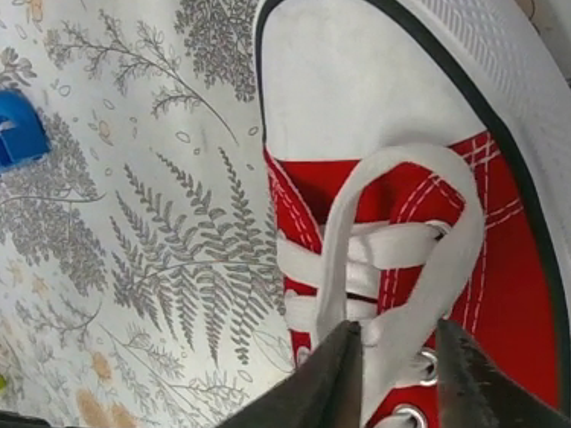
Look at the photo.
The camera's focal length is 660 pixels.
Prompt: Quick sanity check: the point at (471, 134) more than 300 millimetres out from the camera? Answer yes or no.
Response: no

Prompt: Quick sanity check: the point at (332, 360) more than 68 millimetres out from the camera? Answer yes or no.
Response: yes

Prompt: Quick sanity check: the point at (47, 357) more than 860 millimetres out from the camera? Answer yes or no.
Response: no

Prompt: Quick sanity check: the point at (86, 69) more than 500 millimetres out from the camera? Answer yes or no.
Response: no

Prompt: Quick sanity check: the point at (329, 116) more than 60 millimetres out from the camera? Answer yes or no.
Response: yes

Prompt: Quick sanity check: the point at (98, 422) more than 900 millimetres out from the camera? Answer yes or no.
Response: no

